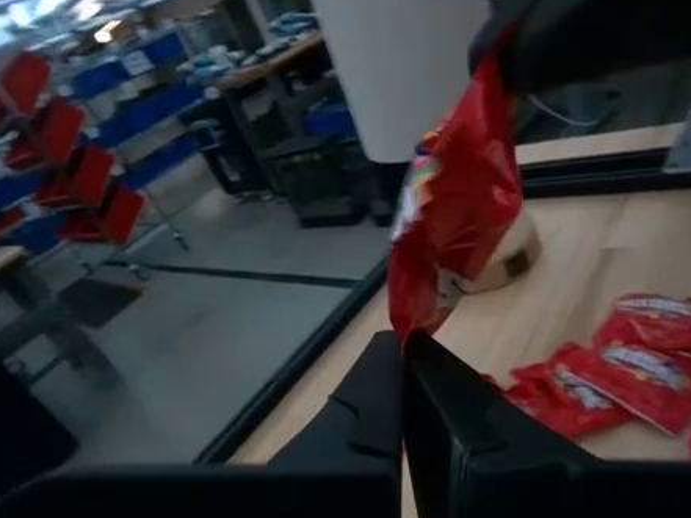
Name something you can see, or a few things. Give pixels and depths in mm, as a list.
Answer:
- red packet [419, 313]: 100 mm

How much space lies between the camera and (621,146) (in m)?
0.696

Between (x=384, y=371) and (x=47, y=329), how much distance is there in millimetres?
2846

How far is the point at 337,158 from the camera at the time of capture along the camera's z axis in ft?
9.780

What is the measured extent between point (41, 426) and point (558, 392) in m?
2.390

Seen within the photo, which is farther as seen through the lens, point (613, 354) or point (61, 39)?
point (61, 39)

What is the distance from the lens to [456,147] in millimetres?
100

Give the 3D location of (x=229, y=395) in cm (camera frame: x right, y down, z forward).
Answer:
(-48.8, 57.5, 212.5)

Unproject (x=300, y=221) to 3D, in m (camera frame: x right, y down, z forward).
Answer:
(-0.313, -0.258, 3.511)

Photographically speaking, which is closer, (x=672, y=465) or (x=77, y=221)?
(x=672, y=465)

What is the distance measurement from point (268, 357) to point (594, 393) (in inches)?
78.02

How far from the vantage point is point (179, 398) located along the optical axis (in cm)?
226.2

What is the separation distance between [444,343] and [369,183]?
2.455 m

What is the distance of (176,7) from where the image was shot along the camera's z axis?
4.925 m

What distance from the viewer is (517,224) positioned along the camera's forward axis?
1.925 ft

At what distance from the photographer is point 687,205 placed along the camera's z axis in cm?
54.3

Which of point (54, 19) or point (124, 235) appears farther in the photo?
point (54, 19)

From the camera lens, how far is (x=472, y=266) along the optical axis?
0.103 metres
